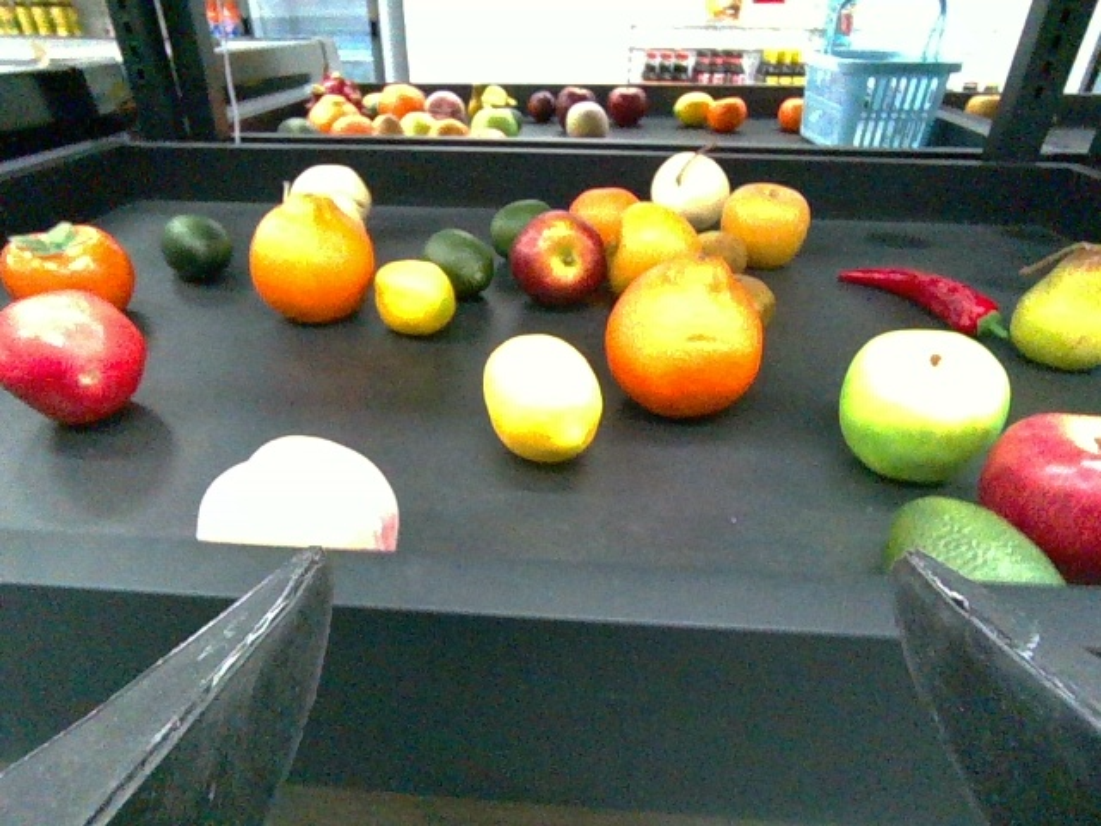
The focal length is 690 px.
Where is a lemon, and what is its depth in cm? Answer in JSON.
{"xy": [542, 396], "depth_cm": 36.7}
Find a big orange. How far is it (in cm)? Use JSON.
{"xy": [683, 338], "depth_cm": 40.0}
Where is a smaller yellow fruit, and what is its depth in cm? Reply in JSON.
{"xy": [415, 298], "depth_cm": 52.5}
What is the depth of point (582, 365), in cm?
38.7
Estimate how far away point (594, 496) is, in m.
0.368
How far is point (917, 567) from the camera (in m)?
0.095
